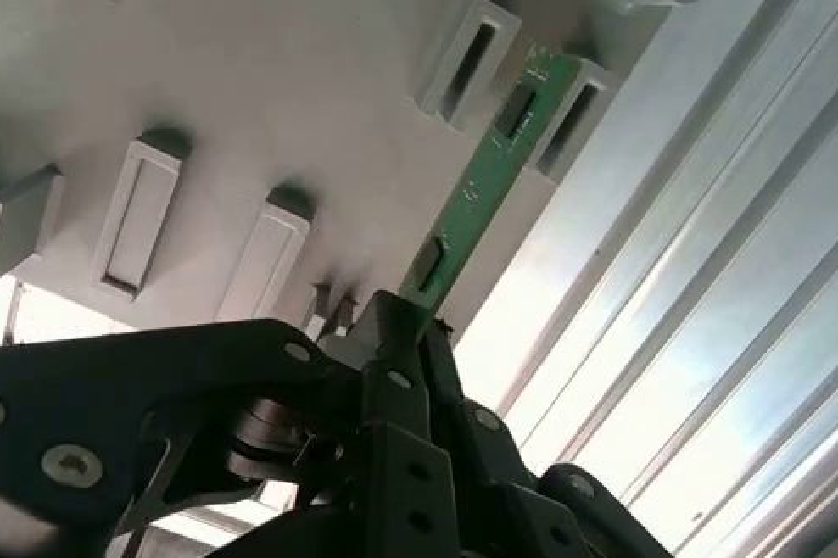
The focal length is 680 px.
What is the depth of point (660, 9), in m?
0.20
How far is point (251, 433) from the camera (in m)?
0.11
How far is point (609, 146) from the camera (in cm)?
23.3
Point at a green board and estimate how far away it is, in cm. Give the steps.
Position in the image: (550, 73)
Edges: (420, 303), (559, 54)
Span in pixels = sqrt((559 - 420)^2 + (303 - 54)^2) = 285 px
Physical span: about 6.2 cm
Depth = focal length * physical span / span in pixels = 680 * 6.2 / 285 = 14.8 cm
